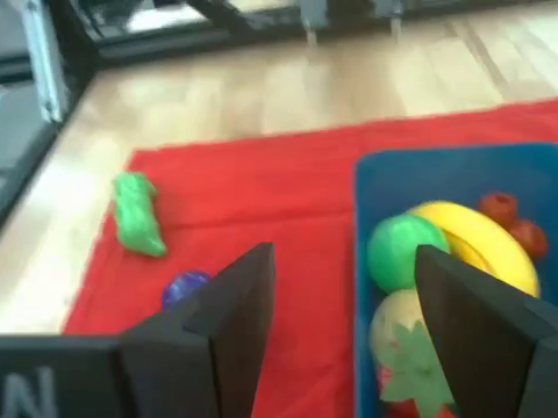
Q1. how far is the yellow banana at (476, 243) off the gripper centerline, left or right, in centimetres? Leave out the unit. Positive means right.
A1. 8.7

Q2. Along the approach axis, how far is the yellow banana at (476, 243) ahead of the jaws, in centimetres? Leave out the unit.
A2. 10.3

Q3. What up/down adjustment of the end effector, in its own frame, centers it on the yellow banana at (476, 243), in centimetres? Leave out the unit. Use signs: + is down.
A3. 4.2

